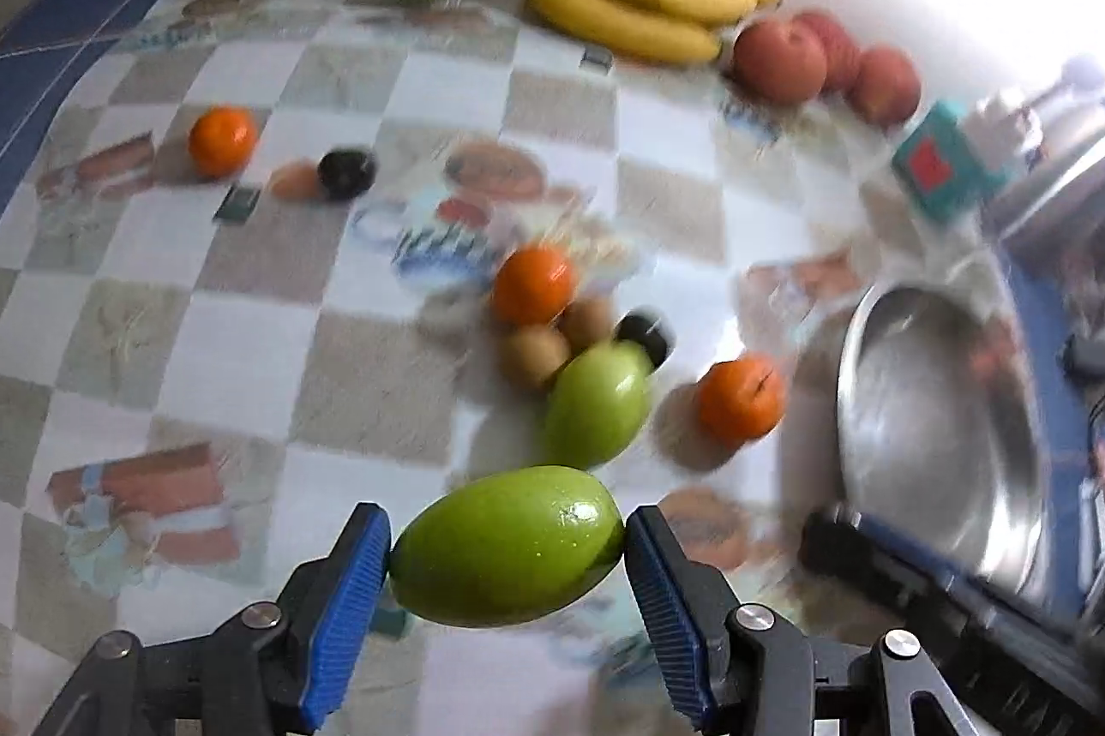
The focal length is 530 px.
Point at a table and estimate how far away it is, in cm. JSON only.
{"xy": [236, 321], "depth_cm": 21.2}
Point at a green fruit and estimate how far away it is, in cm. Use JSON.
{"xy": [506, 546], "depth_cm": 11.0}
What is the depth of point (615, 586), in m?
0.195
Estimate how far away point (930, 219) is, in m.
0.321
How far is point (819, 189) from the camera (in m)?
0.296
